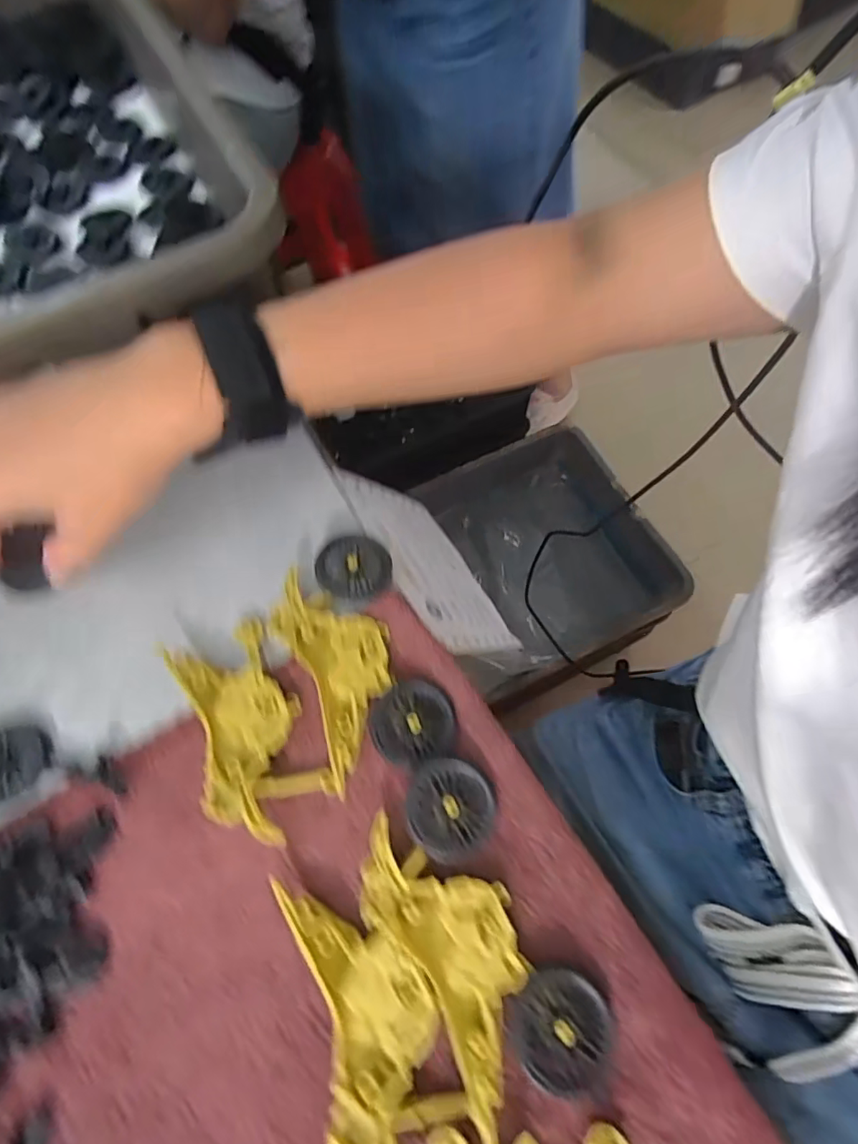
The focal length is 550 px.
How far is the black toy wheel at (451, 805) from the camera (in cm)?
23.1
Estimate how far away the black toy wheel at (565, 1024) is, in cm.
20.2
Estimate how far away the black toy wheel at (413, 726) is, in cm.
24.9
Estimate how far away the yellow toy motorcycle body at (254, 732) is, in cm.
25.0
